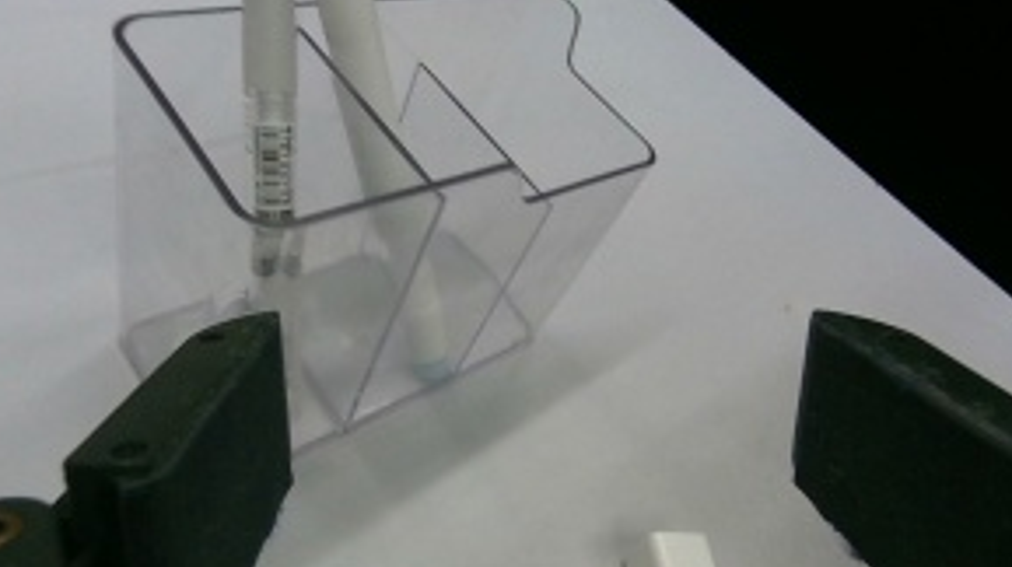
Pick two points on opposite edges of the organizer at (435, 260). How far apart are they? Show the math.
True size ~ 13.3 cm
Edges: (120, 236), (623, 202)
Apparent size = sqrt((623 - 120)**2 + (236 - 202)**2) = 504 px
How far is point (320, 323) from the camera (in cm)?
16.4
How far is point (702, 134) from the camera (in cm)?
41.4
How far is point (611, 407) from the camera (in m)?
0.267
